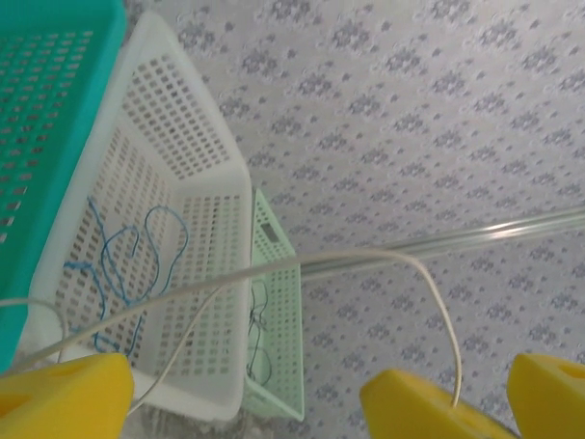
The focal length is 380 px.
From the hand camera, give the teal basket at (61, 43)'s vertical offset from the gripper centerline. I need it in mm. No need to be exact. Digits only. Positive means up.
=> 78
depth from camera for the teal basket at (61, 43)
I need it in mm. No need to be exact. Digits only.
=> 289
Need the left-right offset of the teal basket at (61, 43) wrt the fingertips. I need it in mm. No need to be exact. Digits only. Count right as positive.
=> -199
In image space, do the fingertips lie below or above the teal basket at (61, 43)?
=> below
